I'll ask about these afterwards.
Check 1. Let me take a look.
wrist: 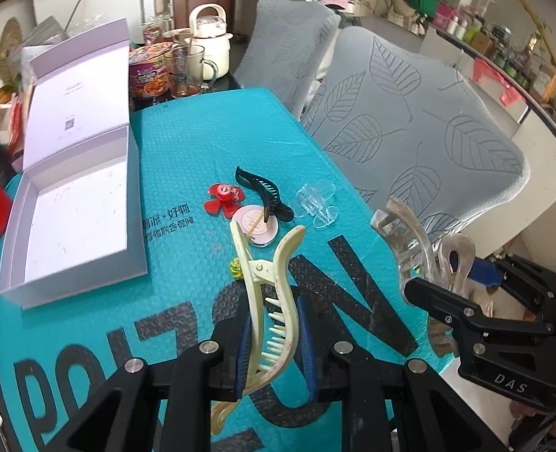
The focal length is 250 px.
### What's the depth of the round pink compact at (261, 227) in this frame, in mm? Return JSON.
{"result_mm": 284}

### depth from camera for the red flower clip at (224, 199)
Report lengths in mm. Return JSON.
{"result_mm": 293}

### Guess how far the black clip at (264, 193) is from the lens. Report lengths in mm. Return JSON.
{"result_mm": 299}

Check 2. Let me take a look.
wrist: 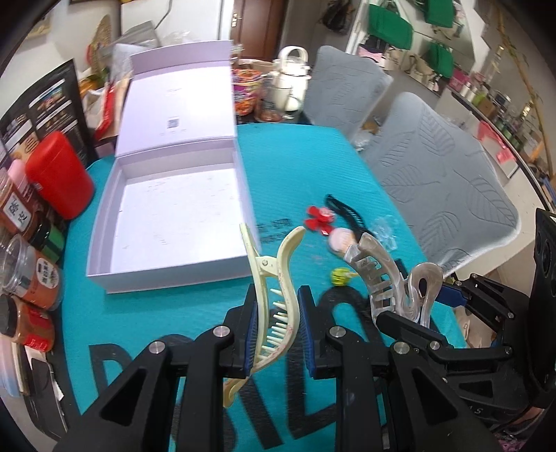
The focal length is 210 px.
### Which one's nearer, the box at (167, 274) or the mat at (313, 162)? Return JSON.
{"result": "box"}

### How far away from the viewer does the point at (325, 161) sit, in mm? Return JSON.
{"result_mm": 410}

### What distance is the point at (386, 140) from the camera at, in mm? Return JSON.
{"result_mm": 467}

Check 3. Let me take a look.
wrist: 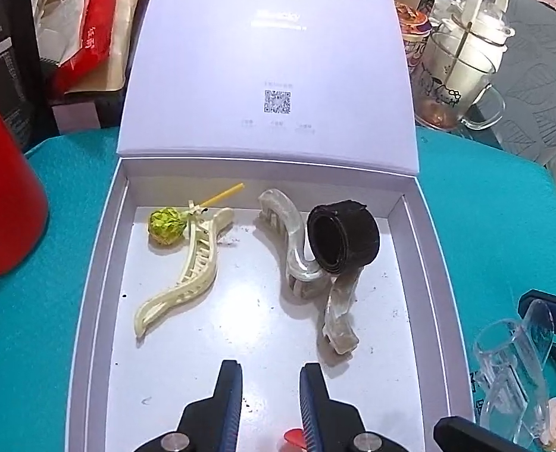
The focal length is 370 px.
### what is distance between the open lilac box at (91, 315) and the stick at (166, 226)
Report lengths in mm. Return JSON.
{"result_mm": 84}

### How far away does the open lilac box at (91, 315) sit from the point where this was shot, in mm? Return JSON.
{"result_mm": 181}

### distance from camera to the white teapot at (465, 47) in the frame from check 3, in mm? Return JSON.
{"result_mm": 370}

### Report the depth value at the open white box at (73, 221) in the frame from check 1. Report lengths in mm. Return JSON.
{"result_mm": 264}

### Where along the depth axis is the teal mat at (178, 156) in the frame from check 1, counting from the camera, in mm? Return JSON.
{"result_mm": 344}

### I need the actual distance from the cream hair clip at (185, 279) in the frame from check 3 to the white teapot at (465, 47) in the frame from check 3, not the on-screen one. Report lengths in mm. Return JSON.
{"result_mm": 414}

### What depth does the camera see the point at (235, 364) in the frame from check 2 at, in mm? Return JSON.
{"result_mm": 66}

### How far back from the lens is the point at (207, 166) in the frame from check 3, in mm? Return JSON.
{"result_mm": 248}

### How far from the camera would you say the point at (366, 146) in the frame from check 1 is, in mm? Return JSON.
{"result_mm": 428}

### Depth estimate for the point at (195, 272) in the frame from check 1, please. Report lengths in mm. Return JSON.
{"result_mm": 258}

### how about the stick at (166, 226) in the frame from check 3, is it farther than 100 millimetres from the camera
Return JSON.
{"result": true}

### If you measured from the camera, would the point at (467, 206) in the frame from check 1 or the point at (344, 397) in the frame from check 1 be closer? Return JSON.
{"result": "point at (344, 397) in the frame from check 1"}

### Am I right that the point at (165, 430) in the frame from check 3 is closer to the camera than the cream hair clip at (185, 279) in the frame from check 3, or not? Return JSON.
{"result": true}

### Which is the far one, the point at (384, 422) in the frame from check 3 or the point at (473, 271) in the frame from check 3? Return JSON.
{"result": "point at (473, 271) in the frame from check 3"}

